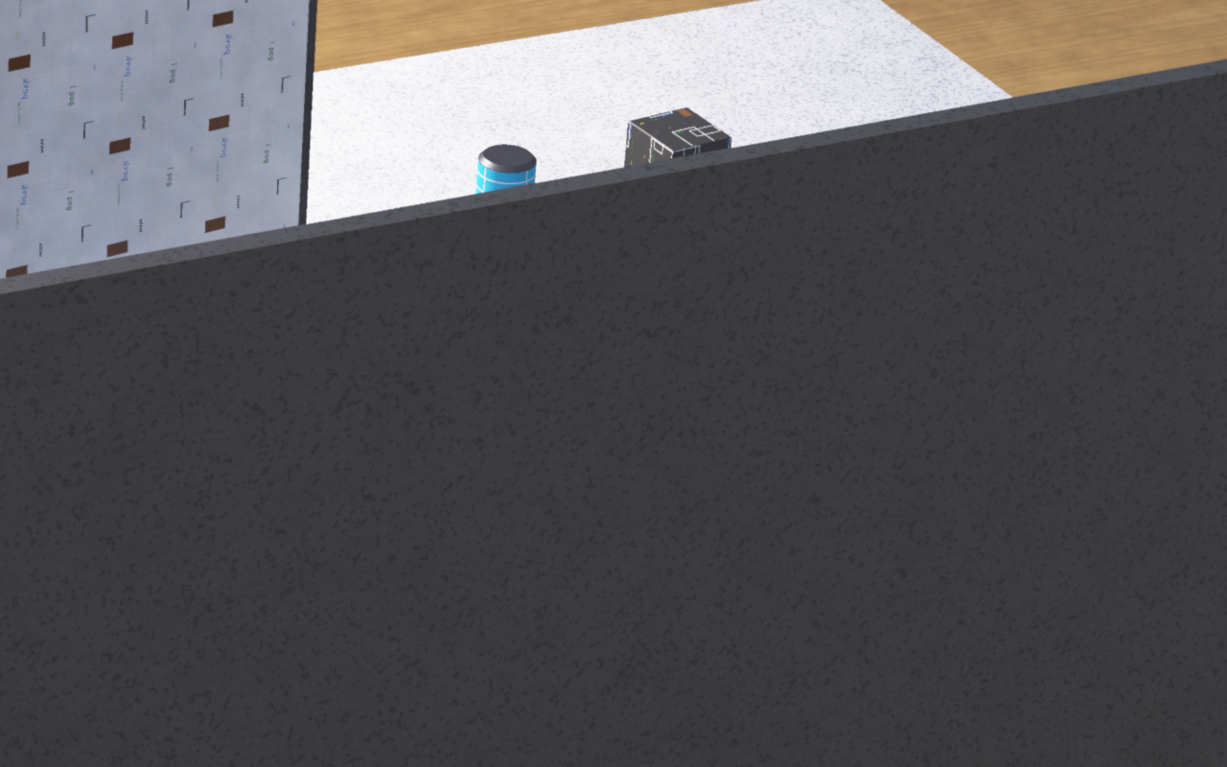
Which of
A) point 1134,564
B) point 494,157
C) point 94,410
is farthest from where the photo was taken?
point 494,157

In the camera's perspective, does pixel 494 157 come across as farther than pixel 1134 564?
Yes

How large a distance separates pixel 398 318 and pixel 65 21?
60.2 cm

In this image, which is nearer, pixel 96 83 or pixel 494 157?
pixel 96 83

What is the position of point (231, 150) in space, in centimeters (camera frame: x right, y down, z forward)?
(-32.1, -19.6, 365.3)

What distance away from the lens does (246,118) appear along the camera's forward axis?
3.648 metres

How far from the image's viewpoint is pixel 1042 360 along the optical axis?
335.6 centimetres

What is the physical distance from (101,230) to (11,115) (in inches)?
5.97

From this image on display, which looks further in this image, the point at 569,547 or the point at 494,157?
the point at 494,157

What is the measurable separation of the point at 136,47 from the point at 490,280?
61.5cm

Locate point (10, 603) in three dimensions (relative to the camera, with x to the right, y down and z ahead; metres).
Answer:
(-0.412, 0.150, 2.971)

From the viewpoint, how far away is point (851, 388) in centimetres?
327.0

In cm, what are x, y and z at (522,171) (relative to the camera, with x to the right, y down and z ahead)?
(-8.1, -19.0, 388.8)

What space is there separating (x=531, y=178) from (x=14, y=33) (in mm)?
601

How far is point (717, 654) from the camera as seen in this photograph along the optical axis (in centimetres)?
332.9

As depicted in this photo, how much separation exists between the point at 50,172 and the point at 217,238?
19.1 cm

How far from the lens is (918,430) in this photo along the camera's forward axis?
332.5 cm

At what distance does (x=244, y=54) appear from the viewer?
3616mm

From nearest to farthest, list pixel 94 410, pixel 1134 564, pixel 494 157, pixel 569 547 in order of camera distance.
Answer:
1. pixel 94 410
2. pixel 569 547
3. pixel 1134 564
4. pixel 494 157

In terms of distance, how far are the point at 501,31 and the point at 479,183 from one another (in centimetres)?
243.2

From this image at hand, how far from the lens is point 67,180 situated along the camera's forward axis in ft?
11.690

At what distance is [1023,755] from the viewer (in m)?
3.556

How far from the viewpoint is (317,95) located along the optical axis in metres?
4.293
